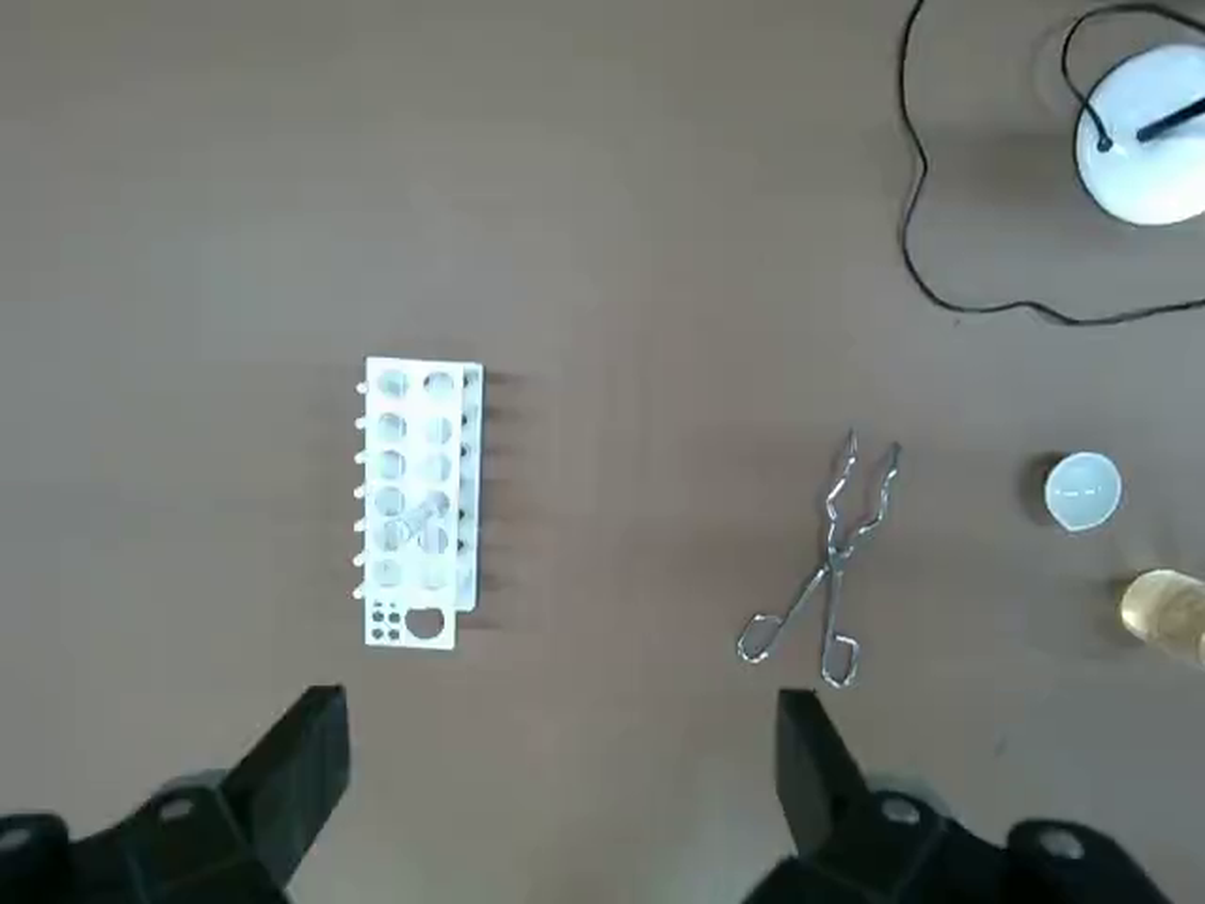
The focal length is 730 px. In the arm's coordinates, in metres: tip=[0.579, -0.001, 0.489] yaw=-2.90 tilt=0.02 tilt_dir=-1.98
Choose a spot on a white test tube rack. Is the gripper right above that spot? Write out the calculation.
White test tube rack: at (420, 501)
Where the gripper would land: (598, 459)
Gap right in the image ~ -0.132 m
Gap up in the image ~ -0.022 m
Image right, in the arm's axes = (cos(yaw), sin(yaw)) = (cos(-2.90), sin(-2.90)) = (-0.971, -0.239)
Image up, in the arm's axes = (-sin(yaw), cos(yaw)) = (0.239, -0.971)
Move = gap right * image right + gap up * image up = -0.132 * (-0.971, -0.239) + (-0.022) * (0.239, -0.971) = (0.123, 0.053) m
New position = tip + move = (0.579, -0.001) + (0.123, 0.053) = (0.702, 0.052) m
Distance to move = sqrt(0.123**2 + 0.053**2) = 0.134 m
Lined up (within 0.02 m)? 0.134 >= 0.02, so no
